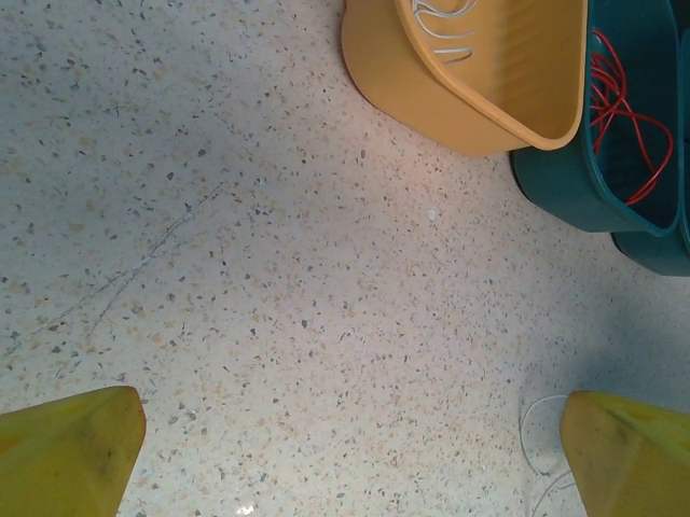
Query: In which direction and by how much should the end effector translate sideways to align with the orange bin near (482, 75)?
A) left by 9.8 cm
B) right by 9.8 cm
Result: B) right by 9.8 cm
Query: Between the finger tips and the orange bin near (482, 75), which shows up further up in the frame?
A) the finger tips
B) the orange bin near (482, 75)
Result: B) the orange bin near (482, 75)
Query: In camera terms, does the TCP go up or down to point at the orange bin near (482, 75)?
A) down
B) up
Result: B) up
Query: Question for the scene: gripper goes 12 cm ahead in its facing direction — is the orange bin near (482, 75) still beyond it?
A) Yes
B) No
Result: A) Yes
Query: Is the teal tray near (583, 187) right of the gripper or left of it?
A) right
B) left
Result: A) right
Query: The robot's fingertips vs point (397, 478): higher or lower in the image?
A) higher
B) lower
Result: A) higher
